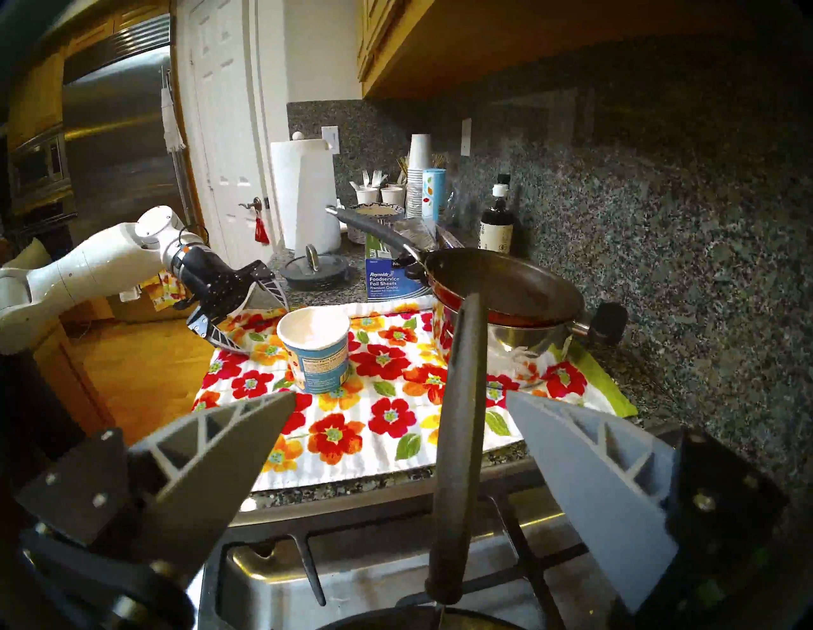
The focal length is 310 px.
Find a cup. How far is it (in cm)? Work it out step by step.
Location: (312, 333)
Endpoints: (313, 306), (313, 393)
Apparent size = 393 - 306 = 87 px
Real size: about 11.4 cm
Depth = focal length * real size / apparent size = 310 * 11.4 / 87 = 40.6 cm
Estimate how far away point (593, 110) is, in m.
0.43
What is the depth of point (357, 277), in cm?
71.7
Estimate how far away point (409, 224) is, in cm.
77.2
